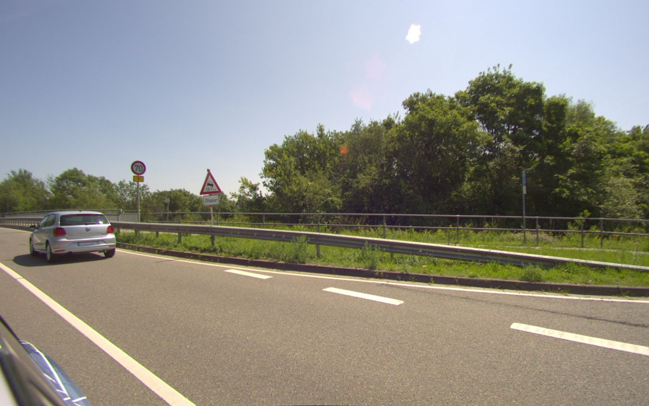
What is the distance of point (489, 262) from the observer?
7.24 meters

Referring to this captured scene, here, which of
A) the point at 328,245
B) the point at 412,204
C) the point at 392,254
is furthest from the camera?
the point at 412,204

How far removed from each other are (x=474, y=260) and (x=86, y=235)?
9.47 metres

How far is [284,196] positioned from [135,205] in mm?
57470

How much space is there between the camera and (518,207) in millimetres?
22127

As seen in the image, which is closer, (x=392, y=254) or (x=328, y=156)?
(x=392, y=254)

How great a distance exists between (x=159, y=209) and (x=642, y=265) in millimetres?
80478

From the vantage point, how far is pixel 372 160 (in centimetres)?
2724

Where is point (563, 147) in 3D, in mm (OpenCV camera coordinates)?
(16271, -3498, 22493)

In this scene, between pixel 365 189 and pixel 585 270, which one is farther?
pixel 365 189

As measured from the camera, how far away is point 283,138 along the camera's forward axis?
1440 inches

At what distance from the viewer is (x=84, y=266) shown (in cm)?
890

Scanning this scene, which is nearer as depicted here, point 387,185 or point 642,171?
point 387,185

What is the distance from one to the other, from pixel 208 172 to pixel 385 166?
70.2 feet

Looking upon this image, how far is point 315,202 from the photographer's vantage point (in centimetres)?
2471

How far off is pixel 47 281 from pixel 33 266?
10.0 feet

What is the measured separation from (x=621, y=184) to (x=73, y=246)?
25.8 meters

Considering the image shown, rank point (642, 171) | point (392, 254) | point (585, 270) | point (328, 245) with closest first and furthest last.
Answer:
point (585, 270), point (392, 254), point (328, 245), point (642, 171)

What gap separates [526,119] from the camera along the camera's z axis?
2351 cm

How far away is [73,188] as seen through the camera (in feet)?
187

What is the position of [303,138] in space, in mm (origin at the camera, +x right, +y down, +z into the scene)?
(-1577, -6019, 32810)

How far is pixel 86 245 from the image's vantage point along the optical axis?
8.61 meters

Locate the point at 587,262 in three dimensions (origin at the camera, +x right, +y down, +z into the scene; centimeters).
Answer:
(530, 116, 665)
